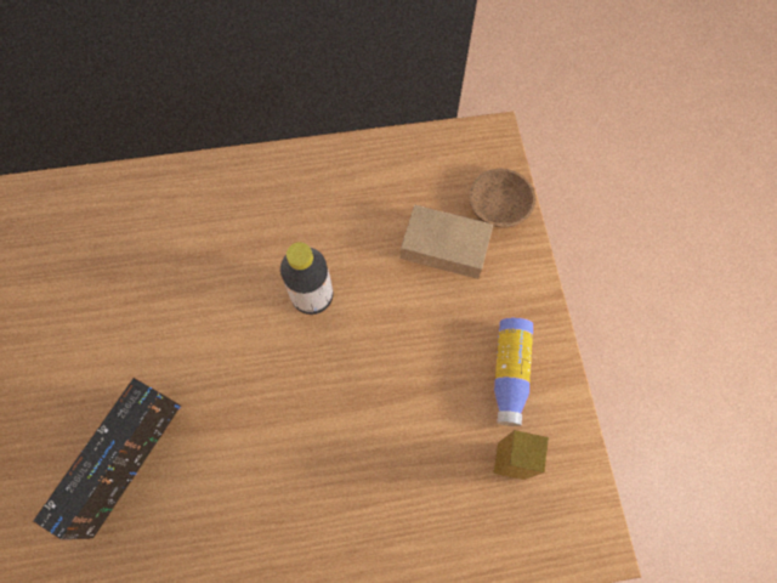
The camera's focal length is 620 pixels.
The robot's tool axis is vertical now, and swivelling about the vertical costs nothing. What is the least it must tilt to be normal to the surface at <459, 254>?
roughly 0°
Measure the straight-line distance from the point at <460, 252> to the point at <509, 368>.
roughly 6.8 inches
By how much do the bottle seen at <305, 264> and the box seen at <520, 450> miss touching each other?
roughly 11.3 inches
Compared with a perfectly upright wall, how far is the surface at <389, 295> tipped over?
roughly 90°
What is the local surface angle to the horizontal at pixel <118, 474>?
roughly 90°
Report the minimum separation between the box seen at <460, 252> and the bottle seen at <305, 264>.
roughly 4.2 inches
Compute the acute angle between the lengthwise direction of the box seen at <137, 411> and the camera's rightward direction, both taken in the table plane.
roughly 62°
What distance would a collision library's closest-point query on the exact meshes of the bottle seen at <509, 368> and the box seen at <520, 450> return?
roughly 0.8 inches
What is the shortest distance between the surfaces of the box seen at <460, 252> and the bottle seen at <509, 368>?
roughly 2.9 inches
